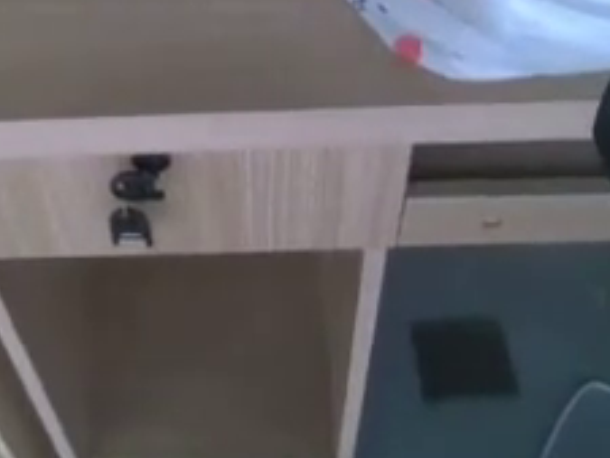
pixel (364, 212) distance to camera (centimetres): 51.9
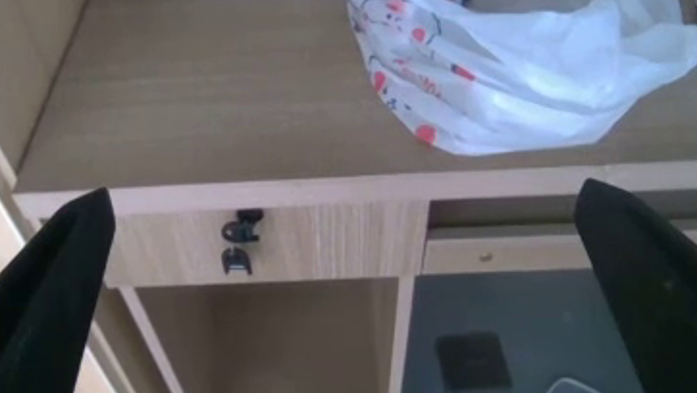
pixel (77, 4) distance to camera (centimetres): 57.5
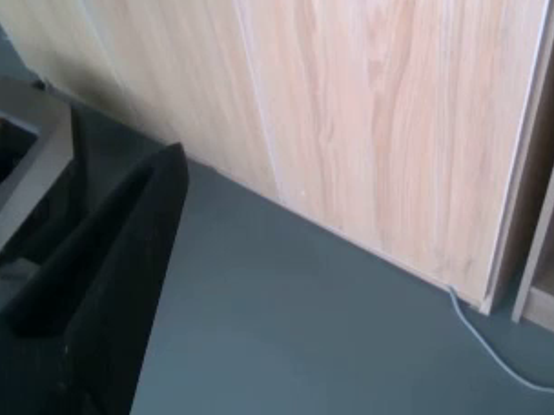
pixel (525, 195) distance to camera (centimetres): 78.0
